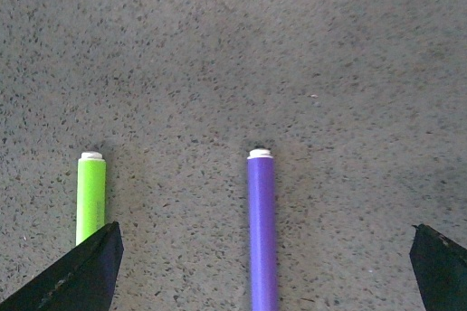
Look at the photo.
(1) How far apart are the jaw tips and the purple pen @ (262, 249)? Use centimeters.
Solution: around 10.6 cm
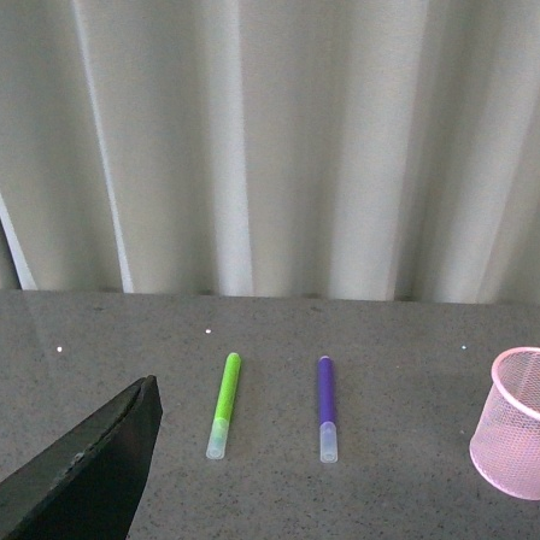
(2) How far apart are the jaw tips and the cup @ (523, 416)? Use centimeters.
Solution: around 31.1 cm
